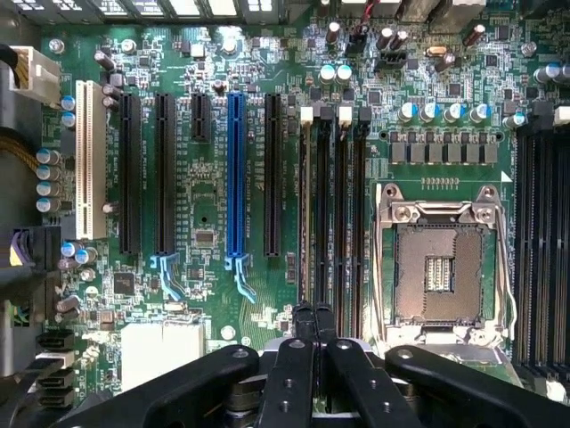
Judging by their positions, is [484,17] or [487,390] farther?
[484,17]

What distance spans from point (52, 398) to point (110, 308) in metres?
0.059

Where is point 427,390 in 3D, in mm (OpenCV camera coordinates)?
(39, 47, 94)

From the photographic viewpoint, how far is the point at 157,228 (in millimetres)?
194

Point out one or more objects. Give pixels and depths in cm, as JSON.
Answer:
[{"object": "empty CPU socket", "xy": [438, 268], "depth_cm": 19.9}]

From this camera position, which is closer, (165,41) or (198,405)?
(198,405)

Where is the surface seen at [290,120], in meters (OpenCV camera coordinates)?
(0.004, -0.055, 0.200)

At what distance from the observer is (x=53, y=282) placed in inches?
7.72

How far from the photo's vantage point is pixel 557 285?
0.197 meters

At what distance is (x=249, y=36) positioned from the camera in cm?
20.0

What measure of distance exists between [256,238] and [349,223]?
0.177 ft

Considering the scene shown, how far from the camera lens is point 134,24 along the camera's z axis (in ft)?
0.660

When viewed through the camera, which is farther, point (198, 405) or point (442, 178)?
point (442, 178)

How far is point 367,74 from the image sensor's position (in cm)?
19.9

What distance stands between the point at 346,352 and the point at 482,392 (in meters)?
0.037

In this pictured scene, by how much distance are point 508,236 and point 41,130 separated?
277 millimetres

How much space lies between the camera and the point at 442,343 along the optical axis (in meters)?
0.197

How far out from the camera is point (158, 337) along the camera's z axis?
0.640ft
